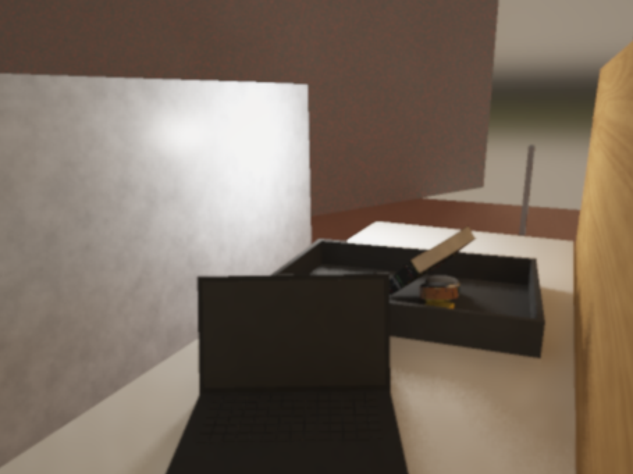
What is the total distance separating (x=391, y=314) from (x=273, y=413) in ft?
1.146

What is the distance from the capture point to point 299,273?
4.294ft

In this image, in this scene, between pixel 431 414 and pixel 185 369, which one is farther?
pixel 185 369

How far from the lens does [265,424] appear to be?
0.728 meters

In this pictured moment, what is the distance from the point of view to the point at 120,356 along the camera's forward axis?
4.072 ft

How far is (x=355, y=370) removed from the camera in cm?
80.6

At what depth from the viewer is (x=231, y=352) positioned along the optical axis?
811mm

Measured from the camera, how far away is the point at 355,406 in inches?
30.02

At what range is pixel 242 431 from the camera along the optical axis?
2.338 feet

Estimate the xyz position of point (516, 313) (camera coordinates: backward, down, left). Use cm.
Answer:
(-109.8, 17.5, -45.5)

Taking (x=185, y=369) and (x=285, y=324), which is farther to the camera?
(x=185, y=369)

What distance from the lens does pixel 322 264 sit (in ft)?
4.774

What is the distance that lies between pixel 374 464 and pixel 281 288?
1.006ft

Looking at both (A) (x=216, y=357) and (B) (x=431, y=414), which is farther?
(A) (x=216, y=357)

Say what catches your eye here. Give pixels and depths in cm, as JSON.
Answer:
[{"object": "can", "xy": [438, 291], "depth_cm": 107.8}, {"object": "laptop", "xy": [291, 389], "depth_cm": 80.8}, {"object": "book", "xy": [430, 259], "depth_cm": 101.4}]

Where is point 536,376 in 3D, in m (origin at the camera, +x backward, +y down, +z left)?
(-0.854, 0.248, -0.390)

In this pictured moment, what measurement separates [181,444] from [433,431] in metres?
0.364

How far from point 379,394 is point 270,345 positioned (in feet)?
0.639
